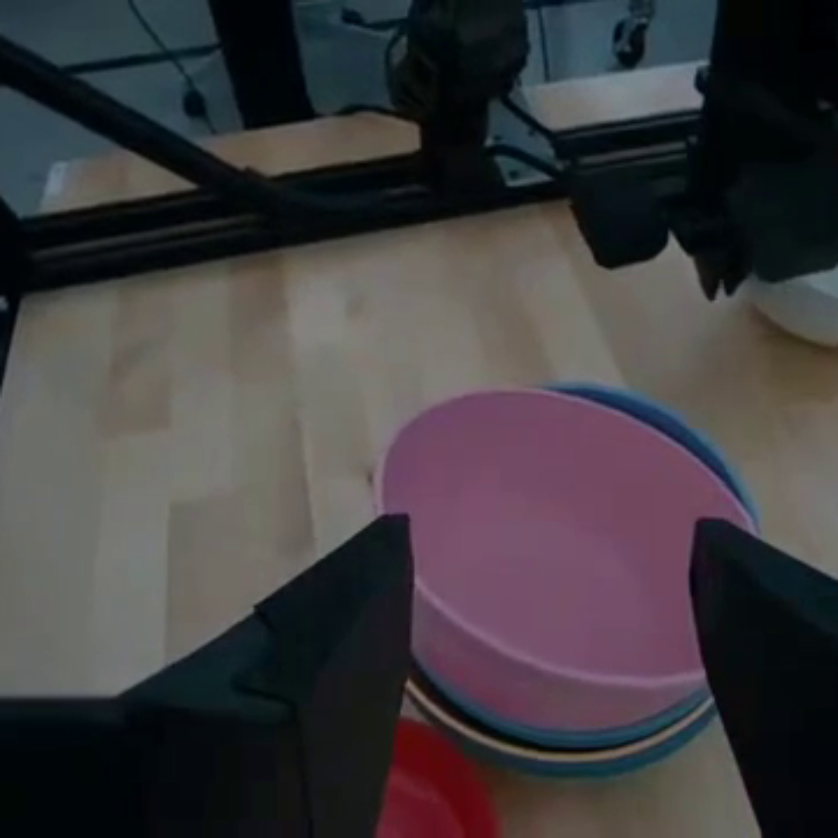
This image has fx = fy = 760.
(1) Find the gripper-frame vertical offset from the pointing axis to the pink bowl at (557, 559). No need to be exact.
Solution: Down: 11 cm.
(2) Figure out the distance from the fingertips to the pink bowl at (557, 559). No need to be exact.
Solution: Roughly 22 cm.
